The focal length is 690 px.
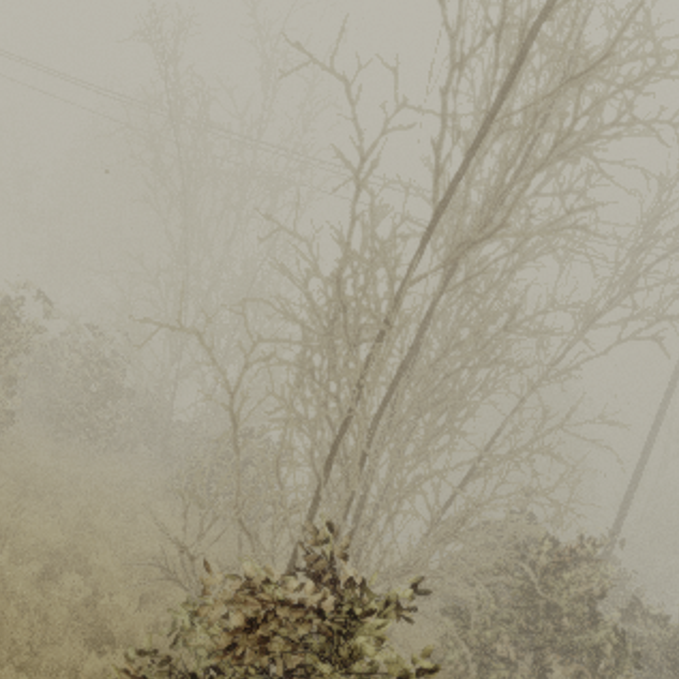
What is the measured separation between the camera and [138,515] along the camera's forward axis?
13.8m

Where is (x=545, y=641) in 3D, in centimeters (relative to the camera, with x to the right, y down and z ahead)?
(343, 505, 1069)

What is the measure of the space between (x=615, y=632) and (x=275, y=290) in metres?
17.0

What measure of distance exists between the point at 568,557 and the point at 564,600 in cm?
70

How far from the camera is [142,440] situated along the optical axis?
22152 millimetres

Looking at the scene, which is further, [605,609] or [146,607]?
[605,609]

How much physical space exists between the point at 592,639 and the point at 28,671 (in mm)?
7953

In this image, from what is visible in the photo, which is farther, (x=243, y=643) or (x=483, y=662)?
(x=483, y=662)

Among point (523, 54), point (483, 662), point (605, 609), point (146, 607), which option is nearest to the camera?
point (523, 54)

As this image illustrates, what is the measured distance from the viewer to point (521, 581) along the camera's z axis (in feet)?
37.1

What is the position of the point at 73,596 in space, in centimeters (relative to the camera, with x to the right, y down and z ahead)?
(-323, 320, 834)

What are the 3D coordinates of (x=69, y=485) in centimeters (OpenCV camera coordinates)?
(-605, 339, 1565)

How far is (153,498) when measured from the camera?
16830 millimetres

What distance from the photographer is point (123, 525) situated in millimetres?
12818

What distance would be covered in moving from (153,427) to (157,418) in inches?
16.5

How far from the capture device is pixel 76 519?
1200 cm

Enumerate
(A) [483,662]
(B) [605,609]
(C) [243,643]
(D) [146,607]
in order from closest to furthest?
(C) [243,643]
(D) [146,607]
(A) [483,662]
(B) [605,609]

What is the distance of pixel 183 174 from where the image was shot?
2039 cm

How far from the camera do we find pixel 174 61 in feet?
64.5

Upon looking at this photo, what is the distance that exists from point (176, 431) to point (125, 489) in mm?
5066

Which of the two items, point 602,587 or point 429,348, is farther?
point 602,587

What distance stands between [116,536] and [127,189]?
111ft

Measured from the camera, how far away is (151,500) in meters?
16.8
